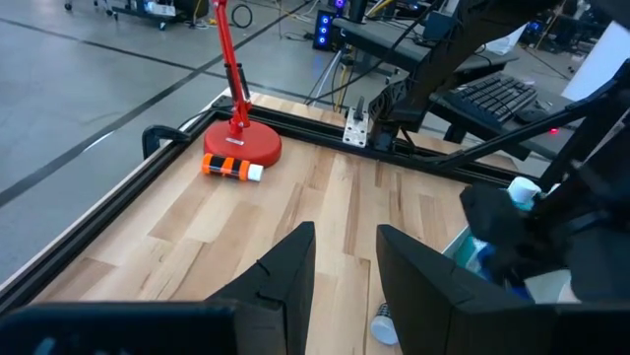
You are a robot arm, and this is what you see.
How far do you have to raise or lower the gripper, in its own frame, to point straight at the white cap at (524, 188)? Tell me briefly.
Move the gripper 8.7 centimeters down.

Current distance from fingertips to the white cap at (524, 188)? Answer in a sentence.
The gap from the gripper tips to the white cap at (524, 188) is around 37.0 centimeters.

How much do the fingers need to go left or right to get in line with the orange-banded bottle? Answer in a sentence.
The arm's lateral step to align the jaws with the orange-banded bottle is 15.0 centimeters to the left.

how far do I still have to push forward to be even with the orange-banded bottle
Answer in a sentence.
Along the gripper's pointing direction, the orange-banded bottle lies ahead of the fingertips by 41.0 centimeters.

